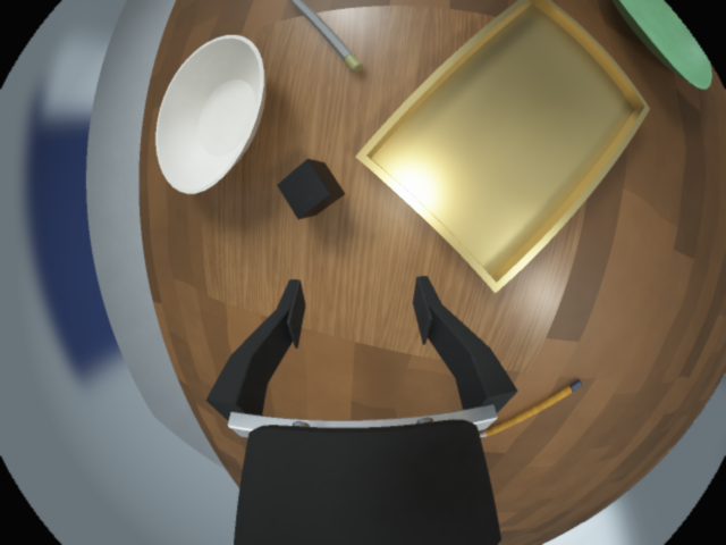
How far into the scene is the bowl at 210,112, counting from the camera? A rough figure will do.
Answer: ~17 cm.
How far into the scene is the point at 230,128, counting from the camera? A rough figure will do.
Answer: ~17 cm.
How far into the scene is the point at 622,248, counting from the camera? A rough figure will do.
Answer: ~12 cm.
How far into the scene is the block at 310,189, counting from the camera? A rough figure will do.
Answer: ~15 cm.
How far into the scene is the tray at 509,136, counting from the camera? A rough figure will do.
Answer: ~13 cm.
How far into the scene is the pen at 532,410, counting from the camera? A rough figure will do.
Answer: ~18 cm.
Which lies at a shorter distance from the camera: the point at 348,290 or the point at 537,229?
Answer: The point at 537,229.
